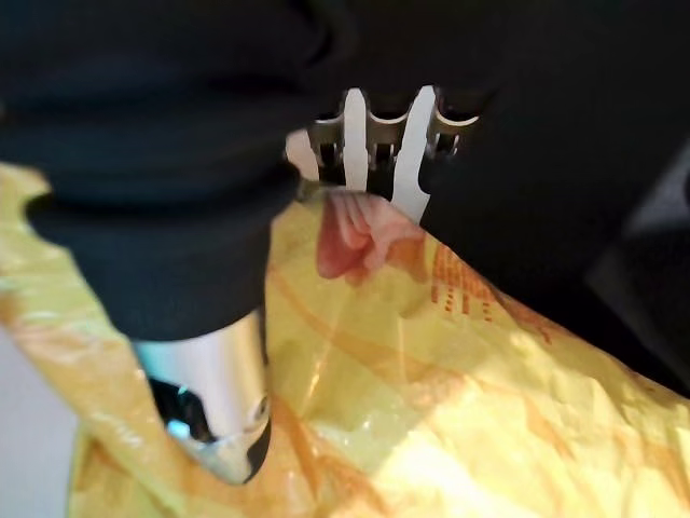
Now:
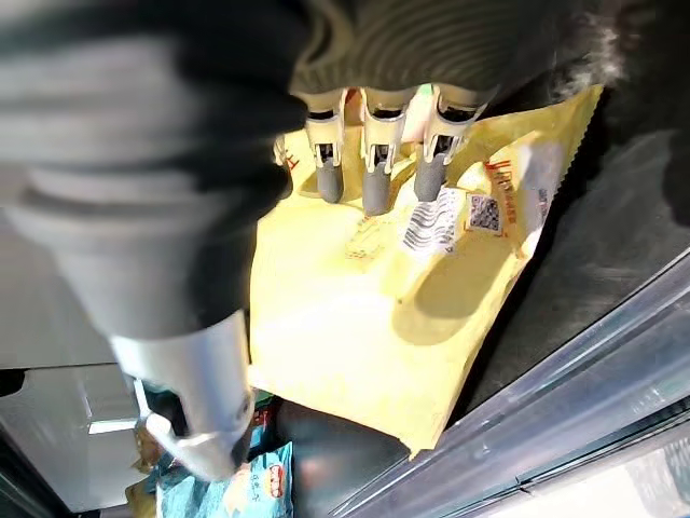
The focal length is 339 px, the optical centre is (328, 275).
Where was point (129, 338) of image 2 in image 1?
on the gripper
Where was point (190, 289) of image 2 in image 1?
on the gripper
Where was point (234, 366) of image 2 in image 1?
on the gripper
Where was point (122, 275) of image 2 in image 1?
moved
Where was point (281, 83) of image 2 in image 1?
on the gripper
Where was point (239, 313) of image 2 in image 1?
on the gripper
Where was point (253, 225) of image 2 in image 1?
on the gripper
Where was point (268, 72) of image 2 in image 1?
on the gripper
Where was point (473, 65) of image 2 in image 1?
on the gripper
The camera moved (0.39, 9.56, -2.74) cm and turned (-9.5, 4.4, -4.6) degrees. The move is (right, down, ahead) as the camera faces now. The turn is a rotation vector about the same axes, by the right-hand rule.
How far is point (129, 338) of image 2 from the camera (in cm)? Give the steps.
Match in image 1: it moves with the camera, so can't triangulate
Depth by eye ≈ 6.6 cm
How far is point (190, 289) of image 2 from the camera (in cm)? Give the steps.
Match in image 1: it moves with the camera, so can't triangulate
Depth by eye ≈ 6.2 cm
